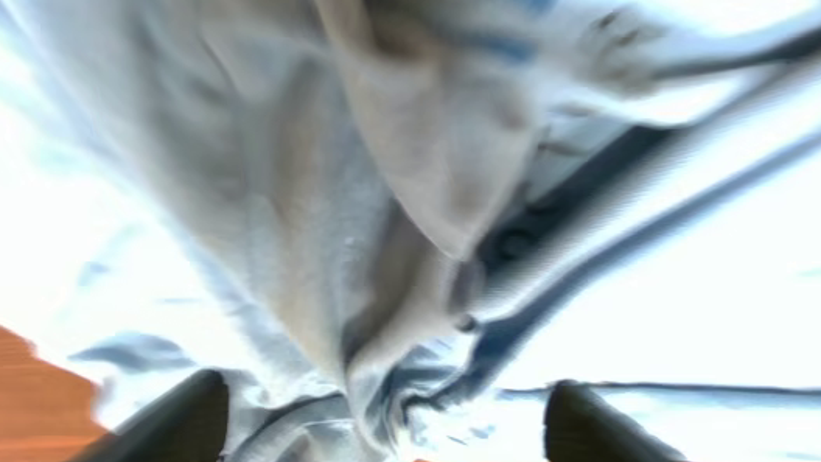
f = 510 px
what's the side-to-side gap from the fingers to the fabric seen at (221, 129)
Give it in inches. No need to be exact. Number only. Count left as positive. 2
What's the depth of the fabric in this frame in inches? No need to be exact. Number only. 6
